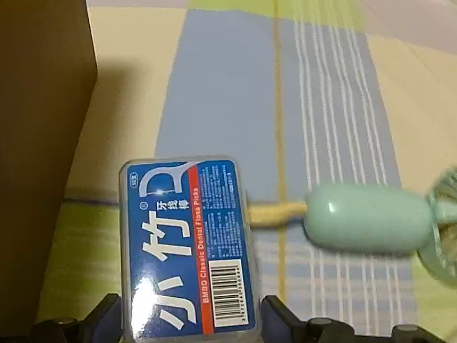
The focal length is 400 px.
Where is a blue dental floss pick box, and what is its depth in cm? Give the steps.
Pixel: (188, 266)
Opposite edges: (122, 259), (250, 248)
Size in the image = sqrt((250 - 122)^2 + (259 - 248)^2) = 128 px
True size ≈ 5.2 cm
Distance = focal length * true size / size in the image = 400 * 5.2 / 128 = 16.2 cm
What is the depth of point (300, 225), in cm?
20.3
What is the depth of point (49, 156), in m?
0.179
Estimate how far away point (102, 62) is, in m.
0.256
